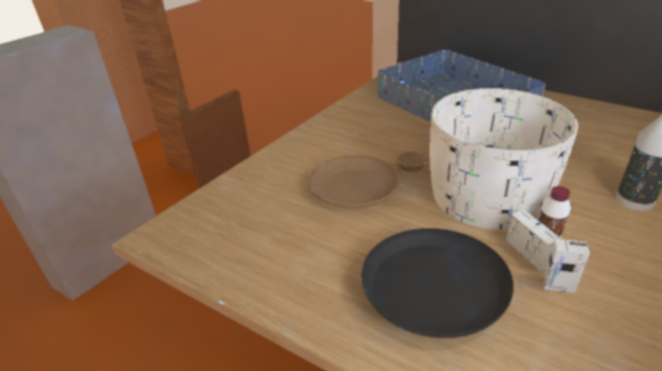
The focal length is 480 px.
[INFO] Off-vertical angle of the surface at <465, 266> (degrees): 90
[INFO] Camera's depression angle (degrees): 33
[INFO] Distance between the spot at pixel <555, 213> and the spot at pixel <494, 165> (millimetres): 135
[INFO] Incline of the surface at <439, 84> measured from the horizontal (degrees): 0
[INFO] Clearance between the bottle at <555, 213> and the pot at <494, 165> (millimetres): 10
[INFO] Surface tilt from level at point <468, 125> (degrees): 86
